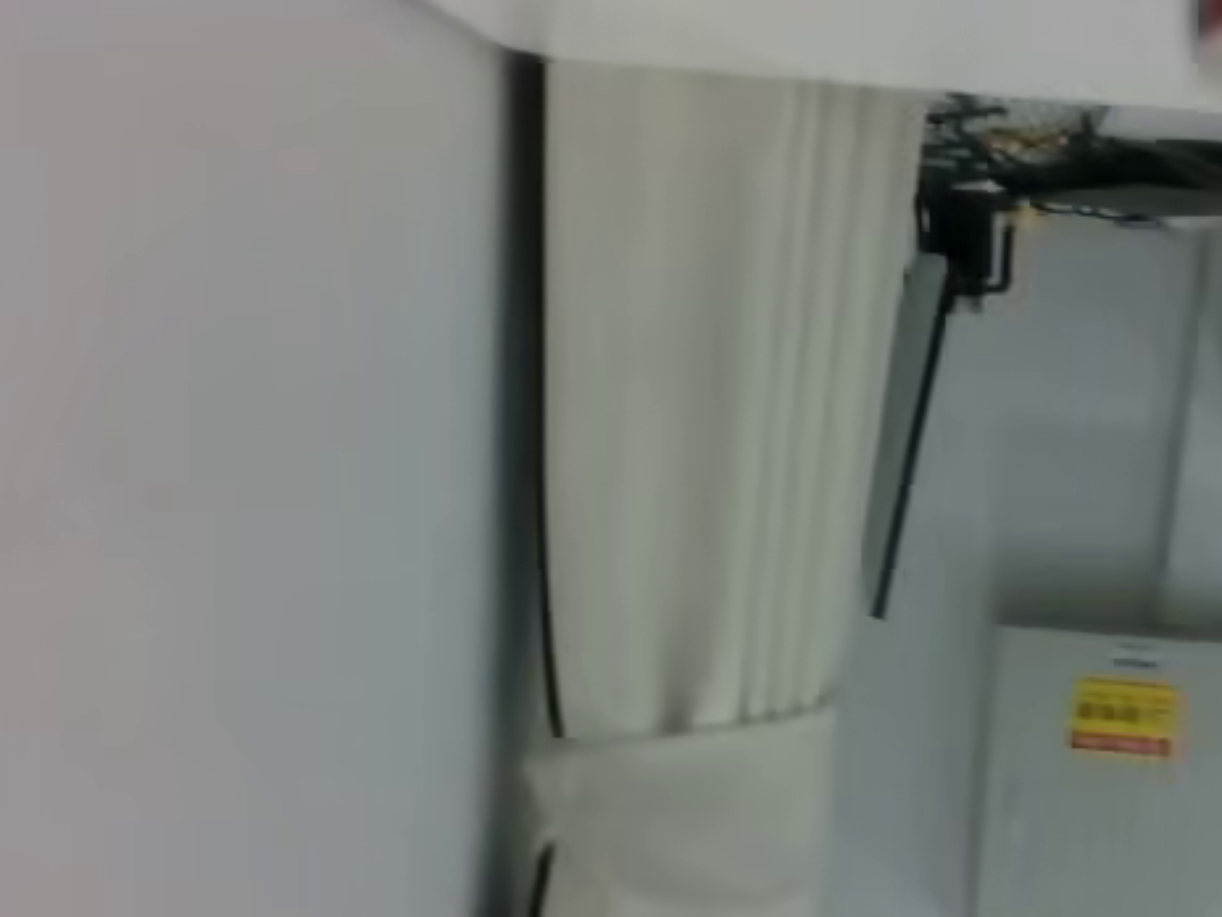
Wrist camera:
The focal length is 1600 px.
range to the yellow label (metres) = 2.87
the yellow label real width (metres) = 0.19
